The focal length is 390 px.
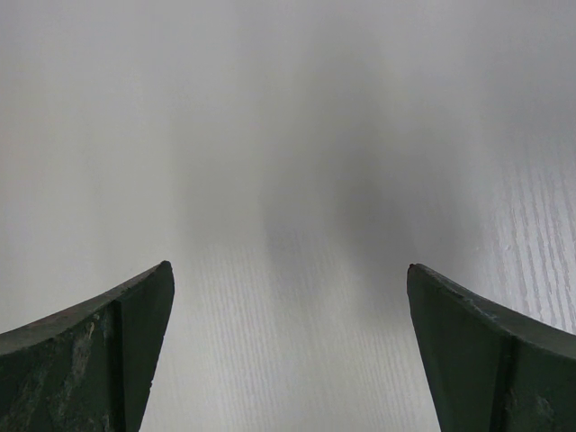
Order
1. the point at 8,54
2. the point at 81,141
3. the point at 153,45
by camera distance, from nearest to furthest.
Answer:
the point at 153,45 → the point at 81,141 → the point at 8,54

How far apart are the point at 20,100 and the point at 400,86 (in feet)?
0.869

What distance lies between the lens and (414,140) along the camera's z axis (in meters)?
0.185

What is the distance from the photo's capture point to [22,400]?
0.067m

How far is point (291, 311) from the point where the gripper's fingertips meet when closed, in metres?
0.068

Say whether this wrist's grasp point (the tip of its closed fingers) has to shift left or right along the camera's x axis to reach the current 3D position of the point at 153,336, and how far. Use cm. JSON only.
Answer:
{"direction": "left", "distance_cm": 4.5}

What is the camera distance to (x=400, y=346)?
18.9 centimetres

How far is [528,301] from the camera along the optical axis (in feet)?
0.552

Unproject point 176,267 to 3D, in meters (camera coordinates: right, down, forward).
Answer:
(-0.067, 0.031, 0.236)

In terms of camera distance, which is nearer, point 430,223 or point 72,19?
point 430,223

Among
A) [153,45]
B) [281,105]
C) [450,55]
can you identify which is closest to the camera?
[450,55]

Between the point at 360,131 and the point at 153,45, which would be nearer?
the point at 360,131

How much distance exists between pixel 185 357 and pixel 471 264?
0.556 ft

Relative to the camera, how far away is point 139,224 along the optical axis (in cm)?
24.5

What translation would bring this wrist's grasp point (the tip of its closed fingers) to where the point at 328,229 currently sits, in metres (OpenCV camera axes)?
(0.020, -0.015, 0.052)

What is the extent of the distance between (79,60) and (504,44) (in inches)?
9.99

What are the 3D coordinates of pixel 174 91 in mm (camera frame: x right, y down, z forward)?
(-68, -74, 234)

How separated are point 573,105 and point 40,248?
0.327m

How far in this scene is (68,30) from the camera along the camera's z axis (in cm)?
26.4

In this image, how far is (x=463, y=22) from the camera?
6.94 inches

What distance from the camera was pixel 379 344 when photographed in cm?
19.3

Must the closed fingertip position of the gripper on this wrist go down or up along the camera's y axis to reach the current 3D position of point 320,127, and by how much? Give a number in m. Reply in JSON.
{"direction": "up", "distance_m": 0.067}

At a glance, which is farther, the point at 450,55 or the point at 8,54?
the point at 8,54

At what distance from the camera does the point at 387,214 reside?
19.0 cm

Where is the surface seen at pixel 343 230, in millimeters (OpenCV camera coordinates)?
(28, 8, 198)

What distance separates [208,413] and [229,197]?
129mm

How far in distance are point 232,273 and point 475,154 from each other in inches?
5.52
